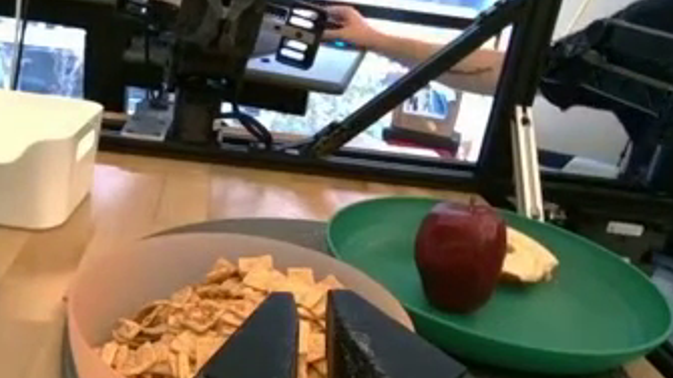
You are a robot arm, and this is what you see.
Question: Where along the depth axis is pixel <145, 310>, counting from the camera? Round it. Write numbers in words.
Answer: Thirty-five centimetres

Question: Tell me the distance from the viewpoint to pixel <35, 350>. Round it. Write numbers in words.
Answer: Thirty-six centimetres

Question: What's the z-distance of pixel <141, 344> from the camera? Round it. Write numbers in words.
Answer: Thirty-two centimetres

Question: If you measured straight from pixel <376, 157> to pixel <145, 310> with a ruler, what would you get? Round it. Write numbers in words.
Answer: Fifty-four centimetres

